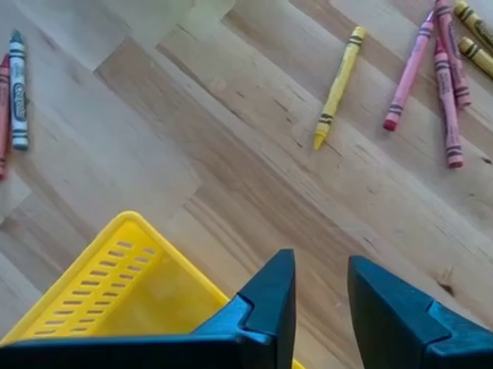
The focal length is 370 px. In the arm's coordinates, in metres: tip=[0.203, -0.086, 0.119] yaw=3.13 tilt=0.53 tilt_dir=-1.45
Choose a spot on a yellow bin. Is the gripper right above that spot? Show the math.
Yellow bin: at (131, 290)
Spot straight below the gripper: (327, 267)
Error right in the picture ≈ -0.127 m
Error up in the picture ≈ -0.015 m
Picture right, in the arm's axes = (cos(yaw), sin(yaw)) = (cos(3.13), sin(3.13)) = (-1.000, 0.012)
Picture up, in the arm's axes = (-sin(yaw), cos(yaw)) = (-0.012, -1.000)
Move = error right · picture right + error up · picture up = -0.127 · (-1.000, 0.012) + (-0.015) · (-0.012, -1.000) = (0.127, 0.013) m
Goal = tip + move = (0.203, -0.086) + (0.127, 0.013) = (0.330, -0.073) m
Length of the move = √(0.127² + 0.013²) = 0.128 m
Lined up (within 0.02 m)? 0.128 ≥ 0.02, so no
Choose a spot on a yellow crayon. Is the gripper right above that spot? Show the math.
Yellow crayon: at (358, 34)
Spot straight below the gripper: (327, 267)
Error right in the picture ≈ 0.023 m
Error up in the picture ≈ 0.161 m
Picture right, in the arm's axes = (cos(yaw), sin(yaw)) = (cos(3.13), sin(3.13)) = (-1.000, 0.012)
Picture up, in the arm's axes = (-sin(yaw), cos(yaw)) = (-0.012, -1.000)
Move = error right · picture right + error up · picture up = 0.023 · (-1.000, 0.012) + 0.161 · (-0.012, -1.000) = (-0.025, -0.161) m
Goal = tip + move = (0.203, -0.086) + (-0.025, -0.161) = (0.178, -0.247) m
Length of the move = √((-0.025)² + (-0.161)²) = 0.163 m
Lined up (within 0.02 m)? 0.163 ≥ 0.02, so no
